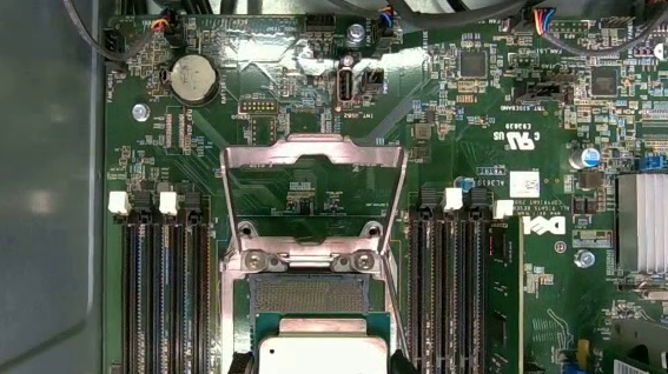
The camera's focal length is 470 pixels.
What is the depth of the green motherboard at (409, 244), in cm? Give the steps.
True span ≈ 22.3 cm
Edge pixels: (106, 237), (617, 249)
Span in pixels = sqrt((617 - 106)^2 + (249 - 237)^2) = 511 px
Distance = focal length * true span / span in pixels = 470 * 22.3 / 511 = 20.5 cm
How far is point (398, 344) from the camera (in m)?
0.20
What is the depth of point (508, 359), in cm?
17.8
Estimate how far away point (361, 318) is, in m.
0.15
